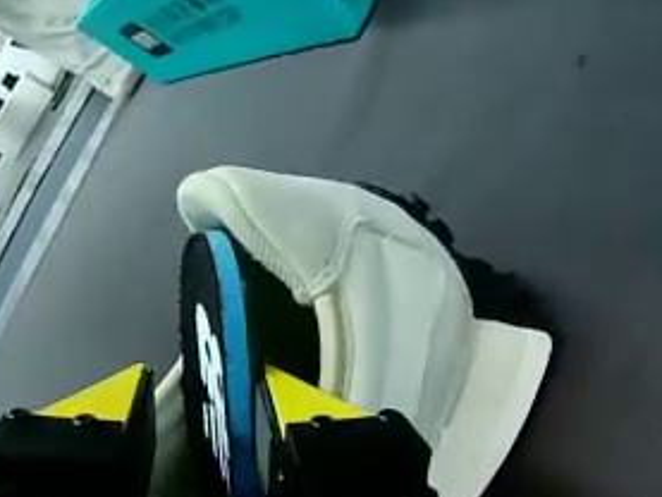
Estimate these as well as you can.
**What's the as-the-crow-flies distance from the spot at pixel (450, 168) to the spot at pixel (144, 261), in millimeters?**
I'd say 278 mm.

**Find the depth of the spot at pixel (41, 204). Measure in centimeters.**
Roughly 98.1 cm.

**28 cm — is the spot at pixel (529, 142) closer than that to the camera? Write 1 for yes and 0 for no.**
1

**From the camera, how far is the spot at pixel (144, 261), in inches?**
15.8 in or so.

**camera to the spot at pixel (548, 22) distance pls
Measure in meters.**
Depth: 0.213 m.

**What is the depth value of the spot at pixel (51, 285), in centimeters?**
About 56.6 cm.

